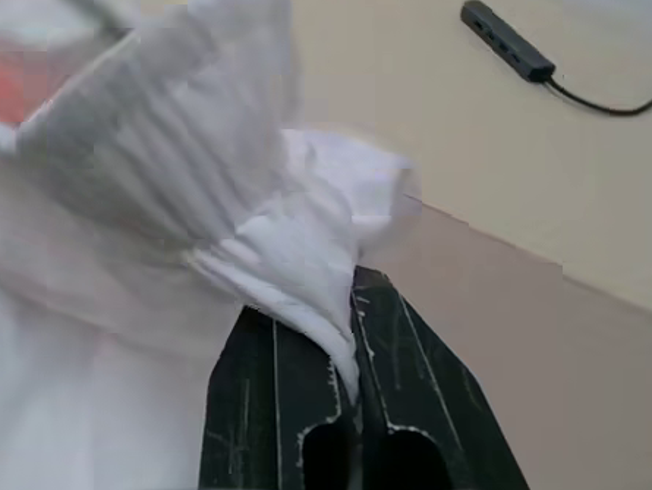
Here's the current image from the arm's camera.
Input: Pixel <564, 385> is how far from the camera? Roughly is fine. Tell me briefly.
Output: The camera is separated from pixel <564, 385> by 28 cm.
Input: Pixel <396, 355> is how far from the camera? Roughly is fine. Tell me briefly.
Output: The camera is separated from pixel <396, 355> by 7 cm.
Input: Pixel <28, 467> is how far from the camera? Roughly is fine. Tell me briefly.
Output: The camera is separated from pixel <28, 467> by 20 cm.
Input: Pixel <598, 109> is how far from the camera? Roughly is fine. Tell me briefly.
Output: The camera is separated from pixel <598, 109> by 49 cm.
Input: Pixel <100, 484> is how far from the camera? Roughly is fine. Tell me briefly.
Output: The camera is separated from pixel <100, 484> by 20 cm.
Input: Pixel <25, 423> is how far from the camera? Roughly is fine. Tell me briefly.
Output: The camera is separated from pixel <25, 423> by 20 cm.
